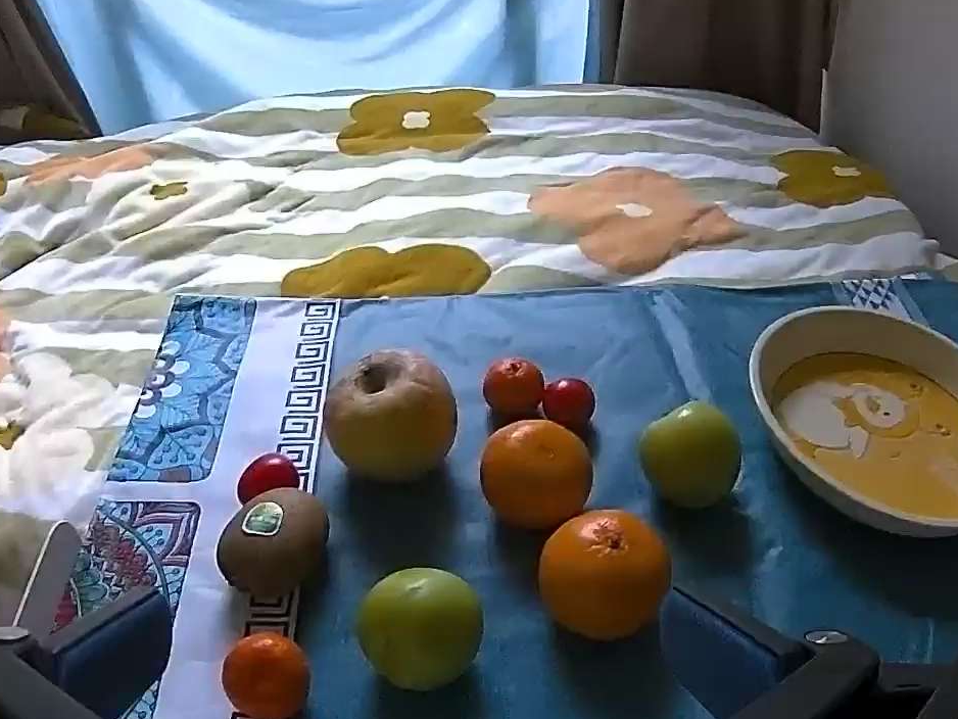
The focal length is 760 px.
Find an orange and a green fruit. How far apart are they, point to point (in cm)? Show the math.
Orange: pixel (607, 567), depth ≈ 31.7 cm
Green fruit: pixel (419, 622), depth ≈ 30.5 cm
Gap across the image ≈ 8.3 cm
Depth gap = 31.7 − 30.5 = 1.2 cm
Total distance = √(gap across the image² + depth gap²) = √(8.3² + 1.2²) = 8.4 cm
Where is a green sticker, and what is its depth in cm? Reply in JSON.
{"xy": [266, 516], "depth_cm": 36.0}
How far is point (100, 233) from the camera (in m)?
1.06
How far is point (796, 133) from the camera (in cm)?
123.9
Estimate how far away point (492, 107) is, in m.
1.27
